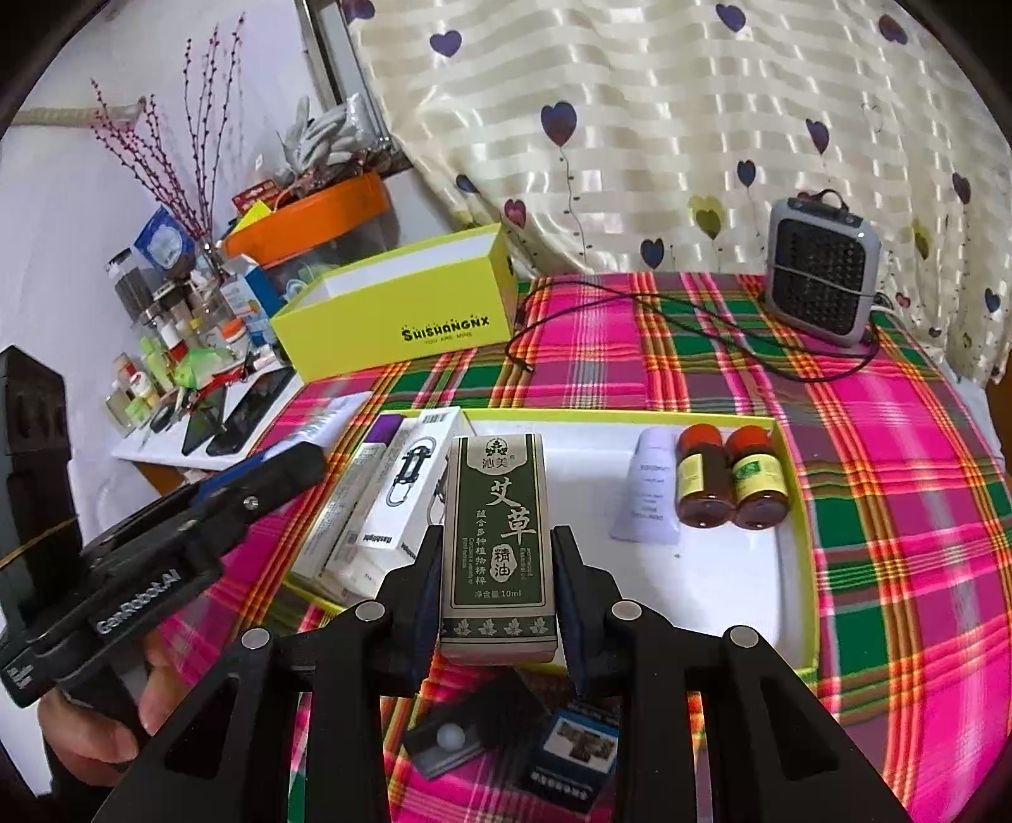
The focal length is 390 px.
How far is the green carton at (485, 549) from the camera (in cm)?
11.0
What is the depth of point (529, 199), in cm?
46.3
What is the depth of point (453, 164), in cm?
49.4
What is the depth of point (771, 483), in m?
0.168
